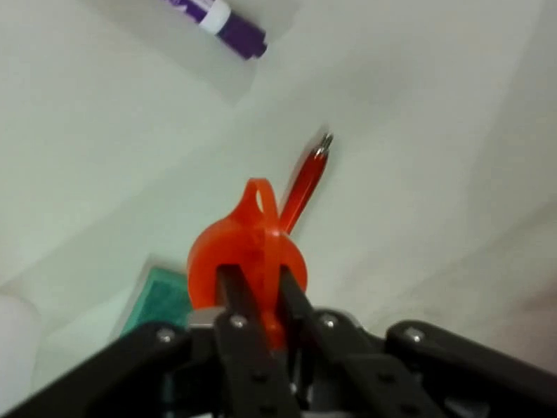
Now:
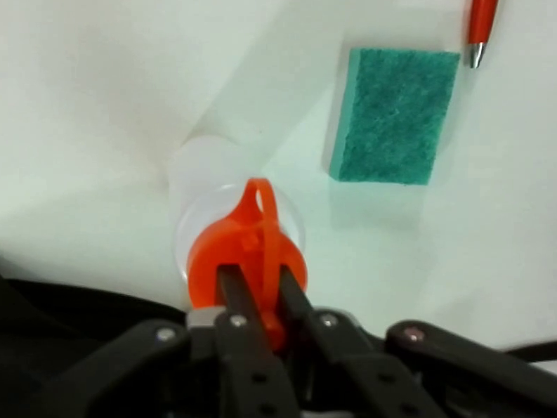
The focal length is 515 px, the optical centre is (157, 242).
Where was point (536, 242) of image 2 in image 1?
out of view
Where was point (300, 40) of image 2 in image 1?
[111, 248]
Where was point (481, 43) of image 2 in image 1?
hidden
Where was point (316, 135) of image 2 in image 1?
[107, 320]
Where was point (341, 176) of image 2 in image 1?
hidden
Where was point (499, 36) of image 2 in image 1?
hidden
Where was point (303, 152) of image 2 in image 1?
[94, 330]
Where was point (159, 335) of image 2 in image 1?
on the gripper
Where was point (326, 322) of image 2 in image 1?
on the gripper
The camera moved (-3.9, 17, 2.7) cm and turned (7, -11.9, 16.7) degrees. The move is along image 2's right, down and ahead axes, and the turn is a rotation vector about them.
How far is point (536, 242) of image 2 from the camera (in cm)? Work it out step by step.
In image 1: out of view, so can't triangulate
Depth ≈ 36.4 cm
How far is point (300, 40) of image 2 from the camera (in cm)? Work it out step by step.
In image 1: (111, 248)
Lens distortion: small
Corrected for the turn = (111, 248) rotated by (-7, 11.9, -16.7) degrees = (230, 308)
Shift in y = 308 − 40 = 268 px
Pixels from centre = 308 − 242 = 66 px
Depth = (focal length × move down − pixels from centre × move ahead) / shift = (515 × 17 − 66 × 2.7) / 268 = (8755 − 178.2) / 268 = 8576.8 / 268 = 32.0 cm
